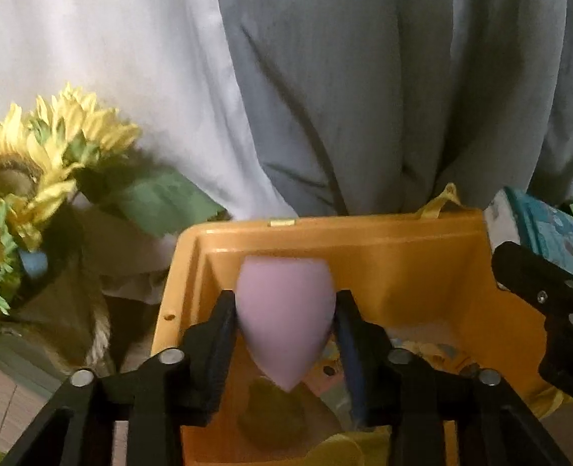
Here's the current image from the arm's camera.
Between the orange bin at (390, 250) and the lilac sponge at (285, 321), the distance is 0.180 m.
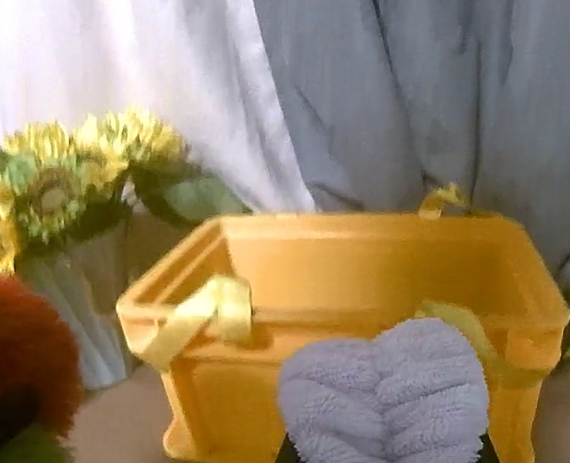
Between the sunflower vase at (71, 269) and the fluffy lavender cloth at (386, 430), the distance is 0.362 m.
